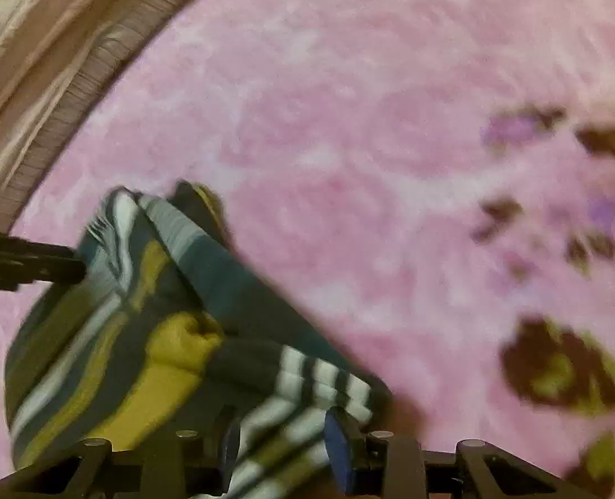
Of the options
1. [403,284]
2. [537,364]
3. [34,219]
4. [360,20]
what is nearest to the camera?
[537,364]

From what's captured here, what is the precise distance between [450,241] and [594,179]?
0.294 ft

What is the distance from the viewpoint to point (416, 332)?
195 millimetres

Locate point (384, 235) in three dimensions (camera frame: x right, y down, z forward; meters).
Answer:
(0.042, -0.008, 0.229)

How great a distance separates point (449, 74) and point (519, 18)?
8.4 centimetres

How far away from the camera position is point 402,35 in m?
0.305

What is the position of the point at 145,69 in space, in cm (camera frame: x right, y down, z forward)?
(-23.2, -27.8, 55.1)

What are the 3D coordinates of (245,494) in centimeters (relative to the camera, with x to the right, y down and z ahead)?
(-2.6, 10.8, 16.1)

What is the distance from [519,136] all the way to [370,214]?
0.102 meters

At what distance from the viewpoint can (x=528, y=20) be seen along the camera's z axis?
0.807 ft

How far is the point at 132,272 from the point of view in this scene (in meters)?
0.261

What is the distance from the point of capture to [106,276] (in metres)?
0.278

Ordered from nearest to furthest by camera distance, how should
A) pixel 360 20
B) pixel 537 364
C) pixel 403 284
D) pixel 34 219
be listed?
1. pixel 537 364
2. pixel 403 284
3. pixel 360 20
4. pixel 34 219

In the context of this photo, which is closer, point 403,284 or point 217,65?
point 403,284

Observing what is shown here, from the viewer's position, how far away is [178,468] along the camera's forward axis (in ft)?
0.237

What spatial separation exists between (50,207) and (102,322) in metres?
0.364

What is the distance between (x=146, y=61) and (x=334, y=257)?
508 millimetres

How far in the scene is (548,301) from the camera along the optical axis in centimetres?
16.9

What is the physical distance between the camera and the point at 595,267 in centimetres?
16.4

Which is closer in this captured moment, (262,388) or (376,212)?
(262,388)

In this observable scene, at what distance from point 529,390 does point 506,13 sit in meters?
0.272

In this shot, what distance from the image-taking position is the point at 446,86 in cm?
25.8

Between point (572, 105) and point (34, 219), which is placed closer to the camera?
point (572, 105)
